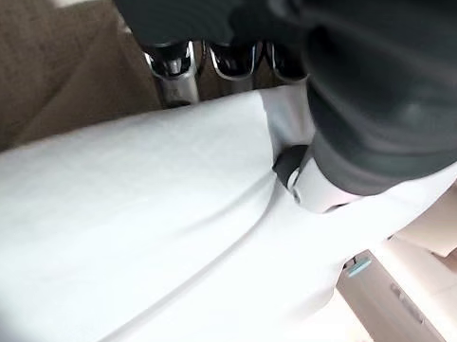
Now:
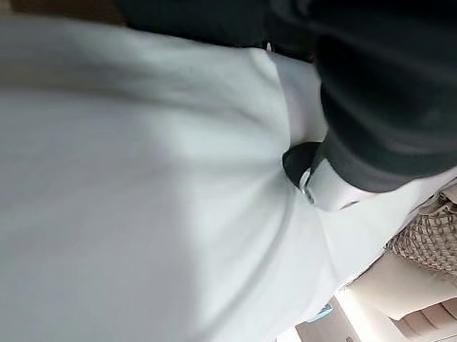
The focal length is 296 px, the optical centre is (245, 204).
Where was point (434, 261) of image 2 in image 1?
out of view
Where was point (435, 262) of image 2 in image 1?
out of view
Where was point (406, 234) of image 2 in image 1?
out of view
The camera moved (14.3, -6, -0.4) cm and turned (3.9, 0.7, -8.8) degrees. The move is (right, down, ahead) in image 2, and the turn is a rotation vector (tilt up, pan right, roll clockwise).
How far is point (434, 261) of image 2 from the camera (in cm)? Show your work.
Same point in image 1: out of view, so can't triangulate
Estimated depth ≈ 88.5 cm
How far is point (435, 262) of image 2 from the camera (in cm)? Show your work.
Same point in image 1: out of view, so can't triangulate
Estimated depth ≈ 89.0 cm
